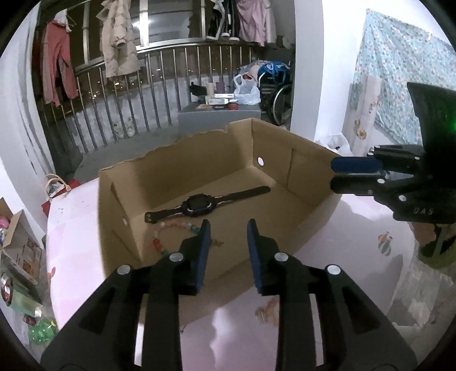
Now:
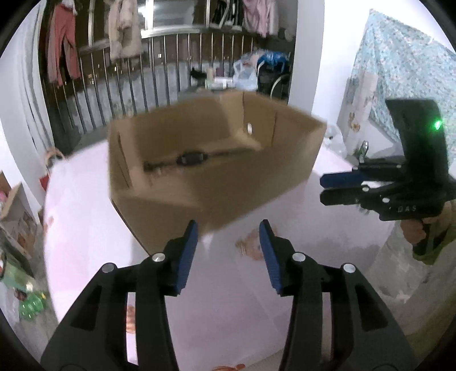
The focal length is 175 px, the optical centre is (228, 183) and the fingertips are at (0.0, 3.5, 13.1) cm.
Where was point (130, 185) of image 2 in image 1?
[131, 245]
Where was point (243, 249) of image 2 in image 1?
[263, 316]
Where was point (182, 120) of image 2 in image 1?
[186, 158]
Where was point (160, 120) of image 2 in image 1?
[161, 160]
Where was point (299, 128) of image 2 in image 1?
[321, 165]
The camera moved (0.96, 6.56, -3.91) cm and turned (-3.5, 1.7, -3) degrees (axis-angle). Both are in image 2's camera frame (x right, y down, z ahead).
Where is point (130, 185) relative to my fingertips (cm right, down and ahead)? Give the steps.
In image 1: (131, 245)
Lens distortion: too large to triangulate
Depth by eye ~ 26.4 cm
Right of the camera ~ -16.6 cm
Down from the camera ~ 0.4 cm
From the fingertips = (right, down, depth) - fingertips = (-16.6, 0.4, 26.4) - (0.0, 3.5, 13.1) = (-16.6, -3.1, 13.3) cm
Between the fingers? no
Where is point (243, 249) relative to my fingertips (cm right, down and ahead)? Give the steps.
In image 1: (263, 316)
Lens distortion: too large to triangulate
Depth by eye ~ 21.0 cm
Right of the camera ~ 1.8 cm
Down from the camera ~ 8.3 cm
From the fingertips = (right, down, depth) - fingertips = (1.8, 8.3, 21.0) - (0.0, 3.5, 13.1) = (1.8, 4.8, 7.9) cm
Between the fingers? no
